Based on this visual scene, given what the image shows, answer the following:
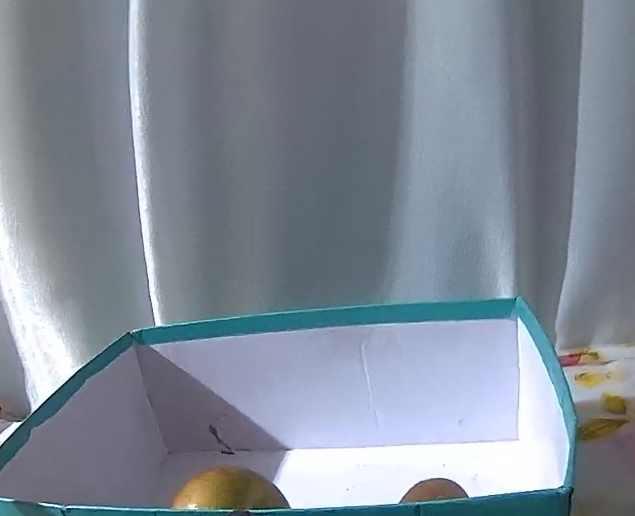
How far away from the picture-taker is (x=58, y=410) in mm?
347

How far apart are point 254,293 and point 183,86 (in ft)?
0.590

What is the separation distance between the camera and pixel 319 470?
0.402m

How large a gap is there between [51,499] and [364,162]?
329 millimetres

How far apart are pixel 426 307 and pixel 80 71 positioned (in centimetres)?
34.2

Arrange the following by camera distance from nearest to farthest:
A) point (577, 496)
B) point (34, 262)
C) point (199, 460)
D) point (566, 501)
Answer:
point (566, 501), point (577, 496), point (199, 460), point (34, 262)

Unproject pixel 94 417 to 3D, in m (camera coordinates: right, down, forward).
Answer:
(-0.155, 0.099, 0.380)

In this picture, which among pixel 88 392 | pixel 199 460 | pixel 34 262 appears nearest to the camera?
pixel 88 392

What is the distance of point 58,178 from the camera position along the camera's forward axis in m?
0.481

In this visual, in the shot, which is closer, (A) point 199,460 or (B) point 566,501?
(B) point 566,501

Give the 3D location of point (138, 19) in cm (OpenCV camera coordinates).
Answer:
(-14.2, -18.3, 42.0)

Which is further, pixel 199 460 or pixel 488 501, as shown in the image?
pixel 199 460

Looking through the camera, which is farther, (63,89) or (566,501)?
(63,89)

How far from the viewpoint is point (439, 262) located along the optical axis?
1.589 ft

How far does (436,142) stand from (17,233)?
0.365m

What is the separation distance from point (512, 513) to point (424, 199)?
0.318 metres

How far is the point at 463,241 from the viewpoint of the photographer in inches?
18.64

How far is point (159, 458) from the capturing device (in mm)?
446

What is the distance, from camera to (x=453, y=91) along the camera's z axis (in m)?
0.437

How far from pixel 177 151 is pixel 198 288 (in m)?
0.114

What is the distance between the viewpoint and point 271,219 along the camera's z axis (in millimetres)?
484

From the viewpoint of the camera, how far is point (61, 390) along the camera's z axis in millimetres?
354

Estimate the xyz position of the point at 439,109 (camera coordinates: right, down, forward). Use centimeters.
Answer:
(8.8, -11.5, 44.5)
